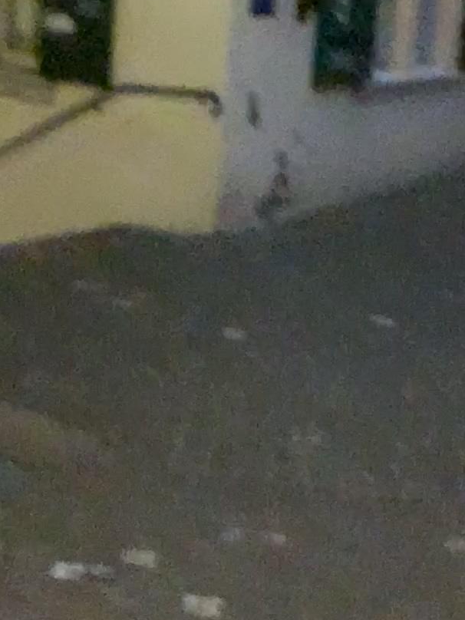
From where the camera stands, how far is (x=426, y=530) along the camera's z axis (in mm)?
3784

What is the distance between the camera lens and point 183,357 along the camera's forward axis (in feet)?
16.4

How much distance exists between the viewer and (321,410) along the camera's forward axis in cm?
474

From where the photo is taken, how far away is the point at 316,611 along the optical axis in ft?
10.4

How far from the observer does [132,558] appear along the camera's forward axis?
11.1 ft
